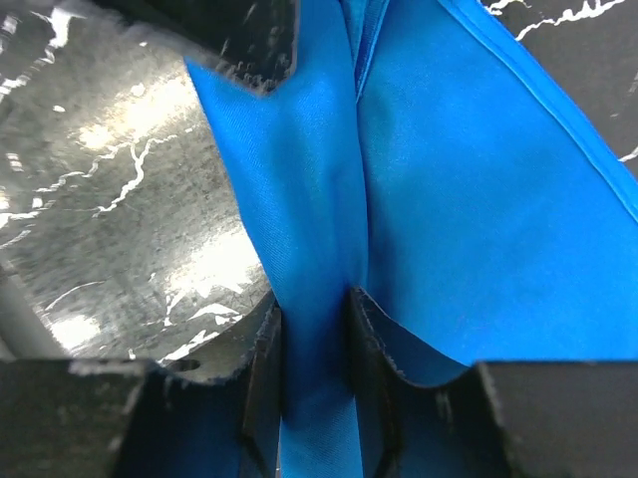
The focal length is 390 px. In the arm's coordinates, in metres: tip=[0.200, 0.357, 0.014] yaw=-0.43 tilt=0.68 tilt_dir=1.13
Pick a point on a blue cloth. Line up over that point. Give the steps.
Blue cloth: pixel (422, 169)
Where the gripper would land: (318, 294)
Offset right in the picture ~ 0.038 m
Offset up in the picture ~ 0.046 m
Picture right, in the arm's axes = (cos(yaw), sin(yaw)) = (cos(-0.43), sin(-0.43)) = (0.909, -0.417)
Picture up, in the arm's axes = (-sin(yaw), cos(yaw)) = (0.417, 0.909)
Move = offset right * picture right + offset up * picture up = 0.038 * (0.909, -0.417) + 0.046 * (0.417, 0.909) = (0.054, 0.026) m
Goal = tip + move = (0.200, 0.357) + (0.054, 0.026) = (0.254, 0.383) m
Distance to move = sqrt(0.054**2 + 0.026**2) = 0.060 m
Lined up before moving (within 0.02 m)? 0.060 >= 0.02, so no
